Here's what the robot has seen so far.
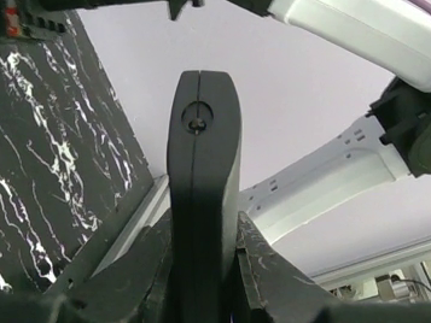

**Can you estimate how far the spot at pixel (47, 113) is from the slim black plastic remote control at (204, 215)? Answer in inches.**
19.2

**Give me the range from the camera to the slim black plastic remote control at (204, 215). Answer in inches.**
3.3

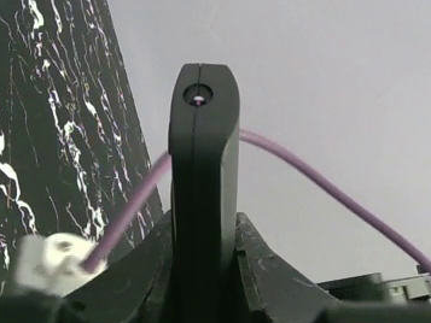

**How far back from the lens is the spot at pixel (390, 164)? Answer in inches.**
31.9

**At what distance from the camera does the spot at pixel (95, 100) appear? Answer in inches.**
25.6

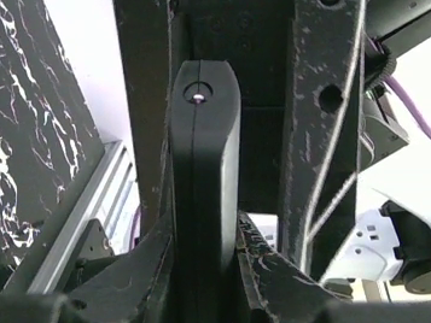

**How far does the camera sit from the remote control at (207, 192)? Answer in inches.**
3.3

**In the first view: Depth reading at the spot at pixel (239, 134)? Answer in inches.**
3.4

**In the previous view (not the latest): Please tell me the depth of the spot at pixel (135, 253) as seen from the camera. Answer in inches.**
4.1

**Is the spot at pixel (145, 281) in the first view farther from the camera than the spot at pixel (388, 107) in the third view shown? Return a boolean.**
False

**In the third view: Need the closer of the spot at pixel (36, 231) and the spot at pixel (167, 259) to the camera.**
spot at pixel (167, 259)

